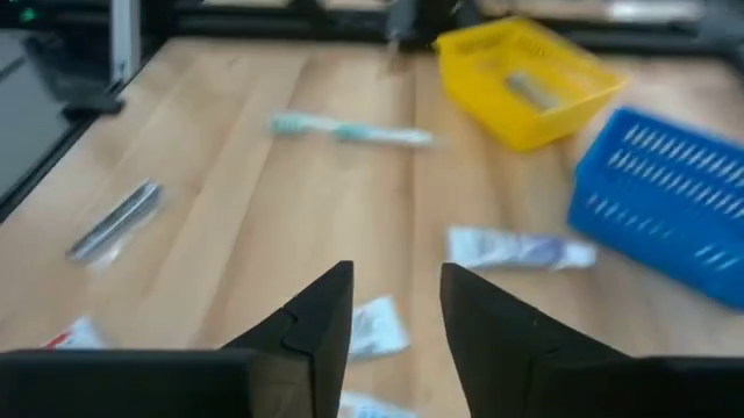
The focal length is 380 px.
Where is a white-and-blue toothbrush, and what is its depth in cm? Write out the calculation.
Pixel: (291, 122)
Endpoints: (272, 121), (431, 138)
Span in pixels = sqrt((431 - 272)^2 + (138 - 121)^2) = 160 px
Physical span: about 15.5 cm
Distance = focal length * physical span / span in pixels = 380 * 15.5 / 160 = 36.8 cm
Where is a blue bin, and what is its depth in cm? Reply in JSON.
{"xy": [675, 170], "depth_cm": 31.1}
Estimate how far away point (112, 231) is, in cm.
29.4
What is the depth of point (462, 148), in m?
0.361
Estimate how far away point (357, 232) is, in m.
0.297
